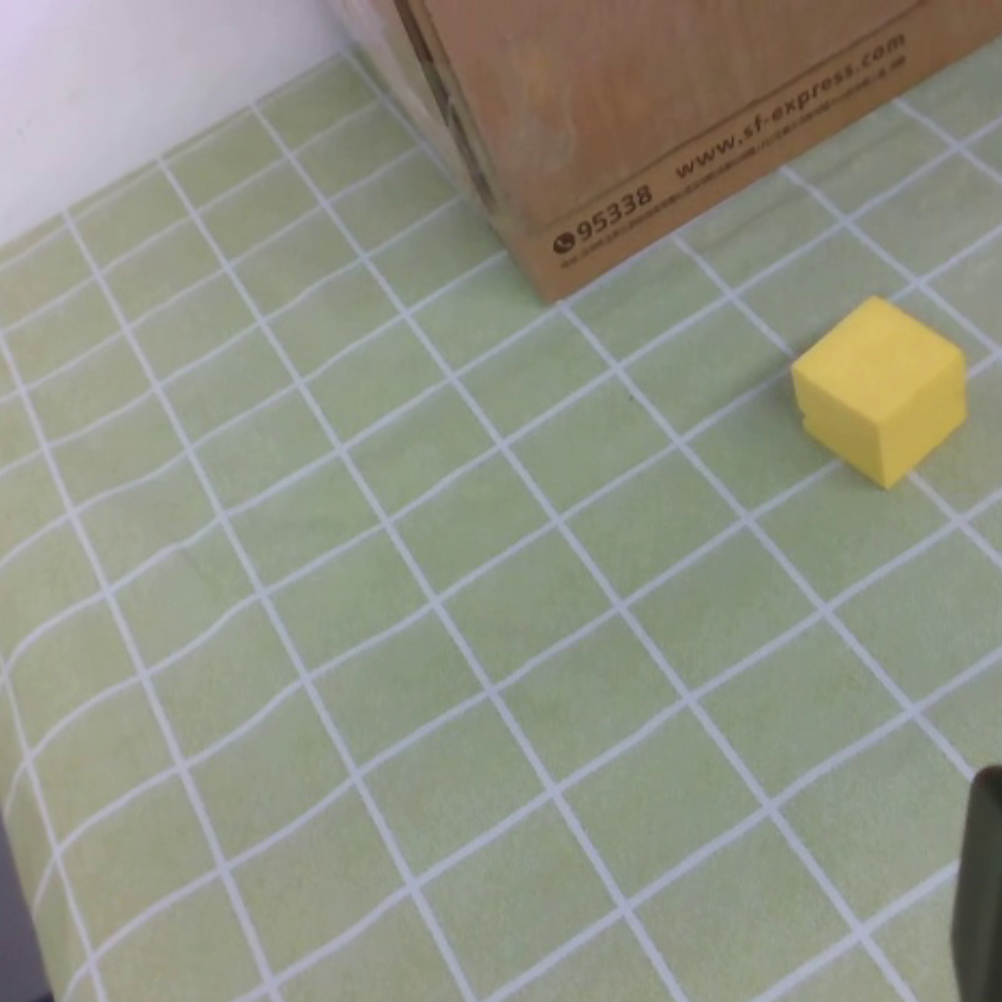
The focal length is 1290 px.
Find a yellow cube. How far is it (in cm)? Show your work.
Pixel: (878, 389)
Opposite edges: (823, 443), (941, 336)
Span in pixels = √((941 - 823)² + (443 - 336)²) = 159 px
Physical span ≈ 4.8 cm
Distance from the camera = focal length × physical span / span in pixels = 1290 × 4.8 / 159 = 38.9 cm
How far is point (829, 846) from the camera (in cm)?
35.1
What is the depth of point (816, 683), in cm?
37.6
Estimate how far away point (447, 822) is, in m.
0.383
